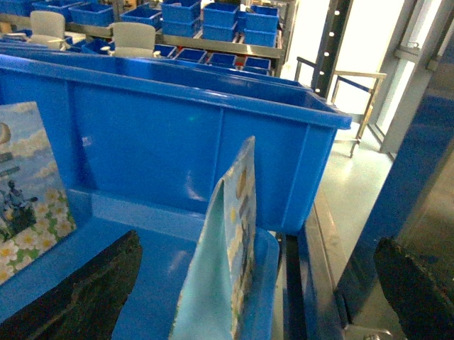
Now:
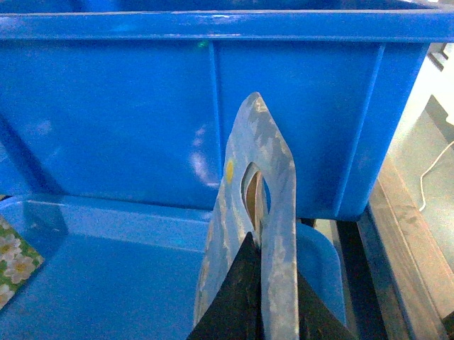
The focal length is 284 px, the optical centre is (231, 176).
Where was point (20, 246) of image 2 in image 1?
[67, 213]
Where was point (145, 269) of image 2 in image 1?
[146, 245]
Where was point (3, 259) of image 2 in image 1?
[56, 217]
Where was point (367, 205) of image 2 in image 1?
[303, 225]
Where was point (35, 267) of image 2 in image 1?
[71, 230]
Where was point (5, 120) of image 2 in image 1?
[77, 130]
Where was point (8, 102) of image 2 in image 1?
[86, 119]
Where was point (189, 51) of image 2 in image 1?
[208, 110]
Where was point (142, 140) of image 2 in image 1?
[165, 157]
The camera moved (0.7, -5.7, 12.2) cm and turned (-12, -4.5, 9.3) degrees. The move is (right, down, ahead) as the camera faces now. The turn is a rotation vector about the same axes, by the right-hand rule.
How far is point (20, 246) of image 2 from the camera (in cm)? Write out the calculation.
Same point in image 1: (67, 213)
Lens distortion: small
Corrected for the turn = (67, 213) rotated by (12, 4.5, -9.3) degrees = (100, 176)
Shift in x = 100 - 20 = 80 px
Pixels from centre = 100 - 231 = -131 px
Depth = (focal length * move right - pixels from centre * move ahead) / shift = (284 * 0.7 - (-131) * 12.2) / 80 = (198.8 - (-1598.2)) / 80 = 1797 / 80 = 22.5 cm
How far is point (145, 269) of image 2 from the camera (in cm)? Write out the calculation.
Same point in image 1: (146, 245)
Lens distortion: small
Corrected for the turn = (146, 245) rotated by (12, 4.5, -9.3) degrees = (179, 194)
Shift in y = 194 - 269 = -75 px
Pixels from centre = 194 - 176 = 18 px
Depth = (focal length * move down - pixels from centre * move ahead) / shift = (284 * (-5.7) - 18 * 12.2) / (-75) = (-1618.8 - 219.6) / (-75) = -1838.4 / (-75) = 24.5 cm
